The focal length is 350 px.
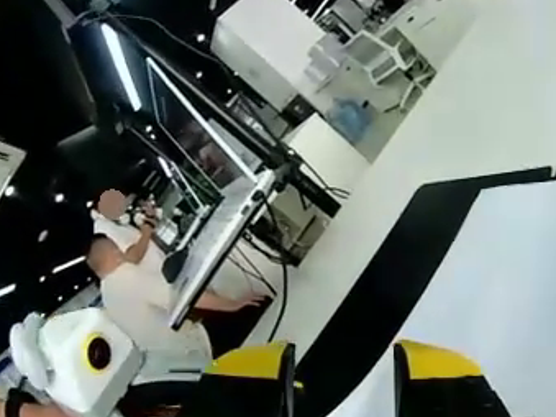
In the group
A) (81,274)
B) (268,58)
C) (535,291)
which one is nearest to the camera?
(535,291)

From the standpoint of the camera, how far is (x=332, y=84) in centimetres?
384.6

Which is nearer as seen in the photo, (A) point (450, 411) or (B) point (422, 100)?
(A) point (450, 411)

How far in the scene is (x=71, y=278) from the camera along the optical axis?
5018 millimetres

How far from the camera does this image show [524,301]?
0.162 meters

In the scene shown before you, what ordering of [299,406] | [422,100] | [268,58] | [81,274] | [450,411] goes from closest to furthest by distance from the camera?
[450,411]
[299,406]
[422,100]
[268,58]
[81,274]

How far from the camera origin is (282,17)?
420.4 cm

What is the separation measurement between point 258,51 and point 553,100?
4.348m

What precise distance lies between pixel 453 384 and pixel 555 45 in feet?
1.484

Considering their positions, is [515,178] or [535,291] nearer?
[535,291]

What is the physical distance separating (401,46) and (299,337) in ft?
10.007

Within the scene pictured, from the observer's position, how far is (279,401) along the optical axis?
0.073m

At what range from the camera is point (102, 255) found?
1.483 m

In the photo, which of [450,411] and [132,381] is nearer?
[450,411]

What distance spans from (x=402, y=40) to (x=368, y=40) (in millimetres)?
317

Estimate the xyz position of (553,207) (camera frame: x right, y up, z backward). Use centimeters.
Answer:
(18.7, -0.1, -18.2)

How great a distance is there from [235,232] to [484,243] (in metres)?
0.334

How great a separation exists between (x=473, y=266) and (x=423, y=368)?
0.173 m

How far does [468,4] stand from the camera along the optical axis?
178.2 centimetres

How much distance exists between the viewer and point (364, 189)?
53.3 cm

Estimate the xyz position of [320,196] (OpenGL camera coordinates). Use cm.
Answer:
(8.2, 2.4, -66.7)

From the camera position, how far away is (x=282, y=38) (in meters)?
4.166

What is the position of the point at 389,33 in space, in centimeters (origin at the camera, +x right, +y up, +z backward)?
(97.1, 160.6, -275.8)
